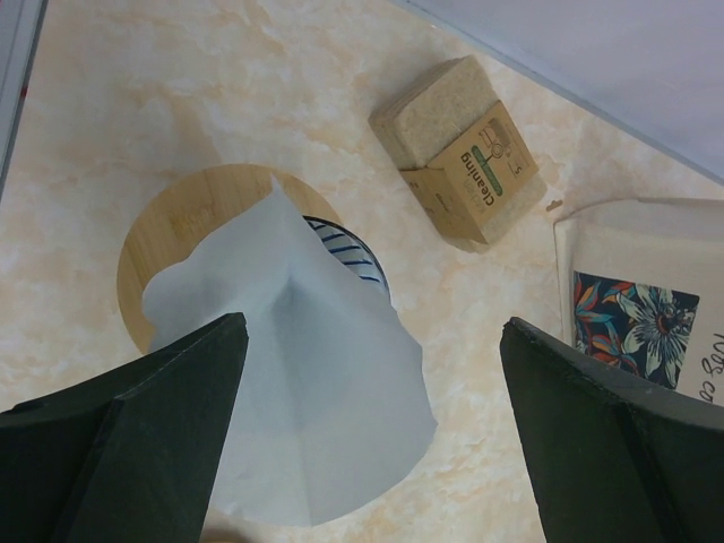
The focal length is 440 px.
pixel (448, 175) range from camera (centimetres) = 37.2
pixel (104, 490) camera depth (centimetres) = 7.3
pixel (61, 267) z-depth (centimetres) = 31.3
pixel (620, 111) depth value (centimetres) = 51.0
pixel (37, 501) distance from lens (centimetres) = 6.2
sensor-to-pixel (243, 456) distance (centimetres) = 15.6
